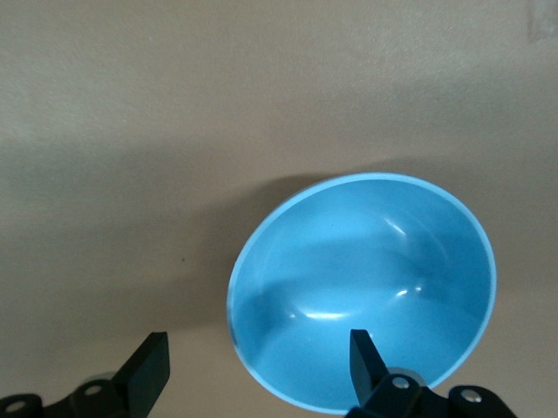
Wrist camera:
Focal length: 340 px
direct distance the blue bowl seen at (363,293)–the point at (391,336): 31 mm
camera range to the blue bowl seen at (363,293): 215 mm
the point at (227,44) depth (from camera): 178 mm
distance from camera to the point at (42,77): 177 mm
